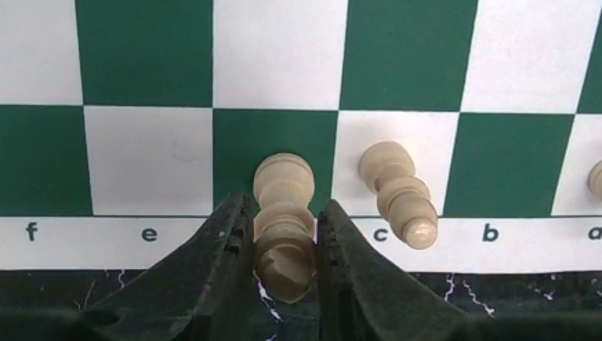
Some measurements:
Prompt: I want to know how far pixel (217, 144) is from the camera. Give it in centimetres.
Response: 17.9 centimetres

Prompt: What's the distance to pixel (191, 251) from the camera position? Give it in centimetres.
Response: 10.4 centimetres

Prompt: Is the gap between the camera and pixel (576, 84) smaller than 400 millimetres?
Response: Yes

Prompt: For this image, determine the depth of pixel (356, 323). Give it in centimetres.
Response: 7.4 centimetres

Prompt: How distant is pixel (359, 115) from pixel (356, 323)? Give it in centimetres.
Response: 11.1 centimetres

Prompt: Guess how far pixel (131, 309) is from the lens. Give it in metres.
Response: 0.078 metres

